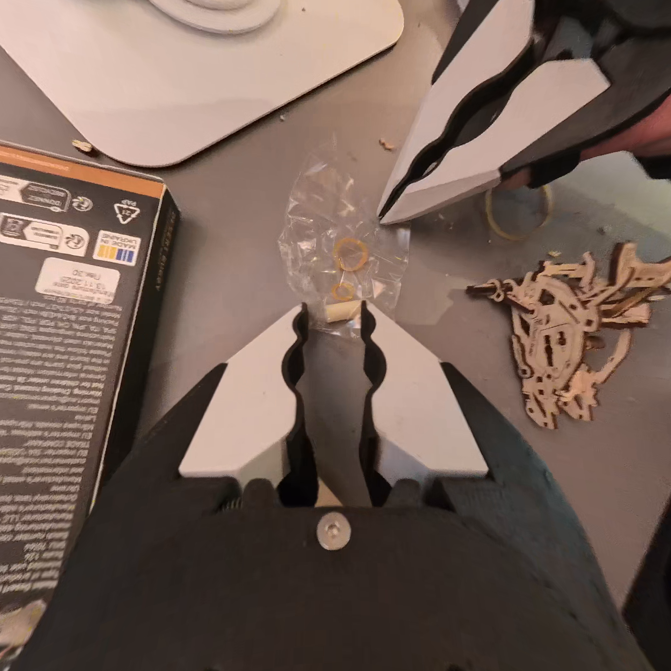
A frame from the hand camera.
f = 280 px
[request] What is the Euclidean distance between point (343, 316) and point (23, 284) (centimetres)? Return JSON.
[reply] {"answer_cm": 13.1}
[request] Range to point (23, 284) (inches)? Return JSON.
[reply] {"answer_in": 4.0}
